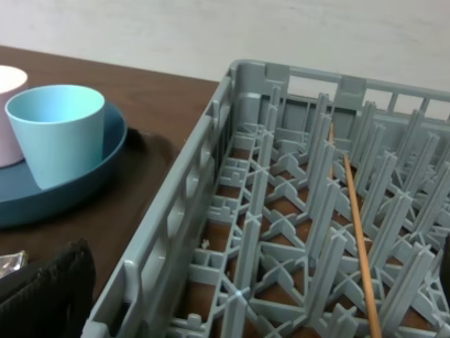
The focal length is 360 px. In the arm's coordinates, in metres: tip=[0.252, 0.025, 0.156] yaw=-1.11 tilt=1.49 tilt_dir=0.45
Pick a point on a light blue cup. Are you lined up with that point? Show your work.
Light blue cup: pixel (56, 111)
Where the gripper would land if lowered vertically: below the picture
Offset right in the picture ~ -0.185 m
Offset up in the picture ~ 0.238 m
Picture right, in the arm's axes = (cos(yaw), sin(yaw)) = (cos(-1.11), sin(-1.11)) = (0.445, -0.896)
Picture up, in the arm's axes = (-sin(yaw), cos(yaw)) = (0.896, 0.445)
Move = offset right * picture right + offset up * picture up = -0.185 * (0.445, -0.896) + 0.238 * (0.896, 0.445) = (0.131, 0.272) m
New position = tip + move = (0.252, 0.025) + (0.131, 0.272) = (0.383, 0.297) m
Distance to move = sqrt(0.131**2 + 0.272**2) = 0.302 m
Lined up (within 0.02 m)? 0.302 >= 0.02, so no
